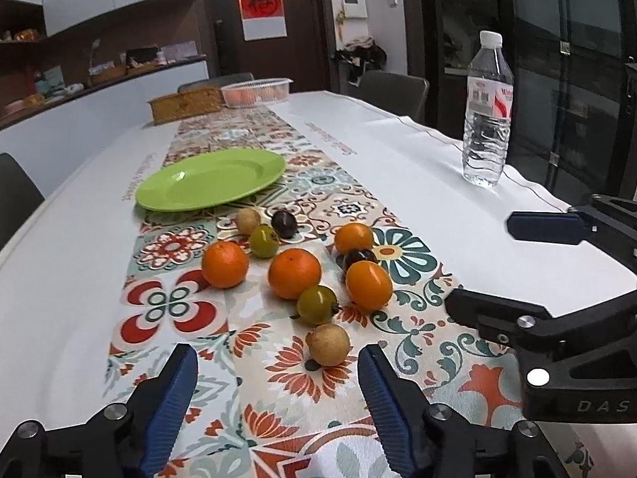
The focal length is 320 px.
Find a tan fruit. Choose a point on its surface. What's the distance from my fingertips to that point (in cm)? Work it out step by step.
Where the fingertips would meet: at (276, 350), depth ≈ 13.1 cm
Tan fruit: at (328, 345), depth ≈ 18.5 cm
Ahead = object depth − fingertip depth = 18.5 − 13.1 = 5.4 cm
Right of the fingertips ≈ 3.1 cm
Down from the fingertips ≈ 1.1 cm
Distance = √(ahead² + right² + down²) = √(5.4² + 3.1² + 1.1²) = 6.3 cm
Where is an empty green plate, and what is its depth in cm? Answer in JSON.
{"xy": [211, 179], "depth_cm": 46.7}
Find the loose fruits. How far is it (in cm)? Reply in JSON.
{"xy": [297, 273], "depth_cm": 23.1}
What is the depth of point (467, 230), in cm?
29.9
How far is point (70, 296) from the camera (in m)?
0.286
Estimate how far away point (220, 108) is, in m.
1.048
